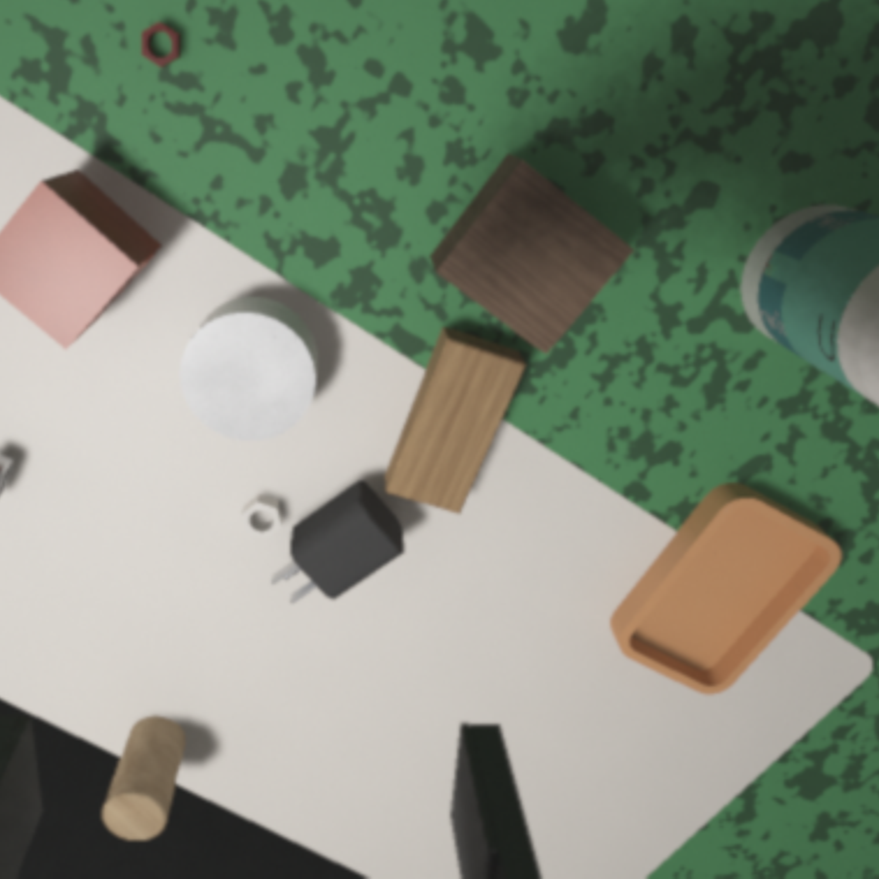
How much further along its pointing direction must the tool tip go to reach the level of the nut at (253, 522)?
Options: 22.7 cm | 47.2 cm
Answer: 22.7 cm
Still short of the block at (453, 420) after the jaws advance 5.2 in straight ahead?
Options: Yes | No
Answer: Yes
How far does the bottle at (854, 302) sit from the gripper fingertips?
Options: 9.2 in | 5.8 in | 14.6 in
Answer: 9.2 in
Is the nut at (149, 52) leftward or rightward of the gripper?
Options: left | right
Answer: left
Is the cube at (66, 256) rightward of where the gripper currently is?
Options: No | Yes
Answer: No
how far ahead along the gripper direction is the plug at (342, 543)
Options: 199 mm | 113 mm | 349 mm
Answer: 199 mm
